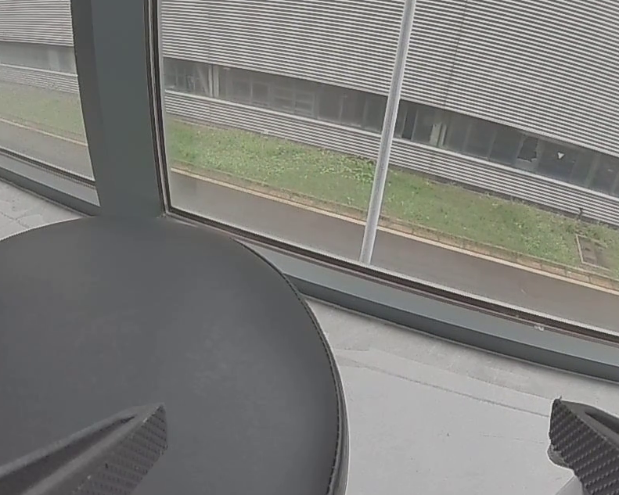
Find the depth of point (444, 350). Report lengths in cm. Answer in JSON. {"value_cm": 75.2}
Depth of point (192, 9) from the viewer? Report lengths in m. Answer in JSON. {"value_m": 0.651}
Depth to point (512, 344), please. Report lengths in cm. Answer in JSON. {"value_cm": 72.4}
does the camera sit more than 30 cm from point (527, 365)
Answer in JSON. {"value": true}
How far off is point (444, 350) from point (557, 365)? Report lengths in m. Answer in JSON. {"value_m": 0.236}
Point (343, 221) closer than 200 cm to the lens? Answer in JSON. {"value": true}
